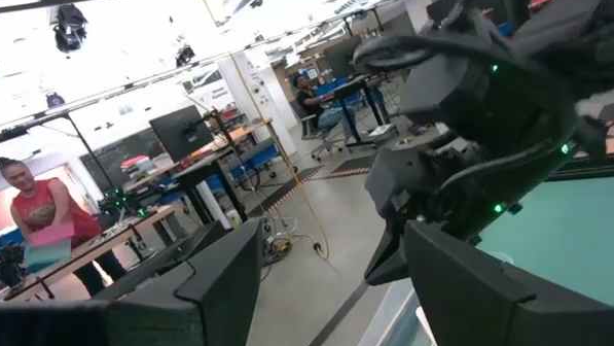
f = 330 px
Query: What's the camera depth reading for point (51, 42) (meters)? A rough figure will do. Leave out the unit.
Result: 3.6
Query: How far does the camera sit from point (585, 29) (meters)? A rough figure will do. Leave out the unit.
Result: 0.2
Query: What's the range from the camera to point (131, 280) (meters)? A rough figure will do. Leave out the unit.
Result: 2.3
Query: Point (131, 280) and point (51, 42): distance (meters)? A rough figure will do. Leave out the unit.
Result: 3.0
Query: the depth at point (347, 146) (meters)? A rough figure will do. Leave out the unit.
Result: 5.2
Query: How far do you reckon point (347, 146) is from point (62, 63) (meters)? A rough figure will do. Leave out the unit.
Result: 3.9
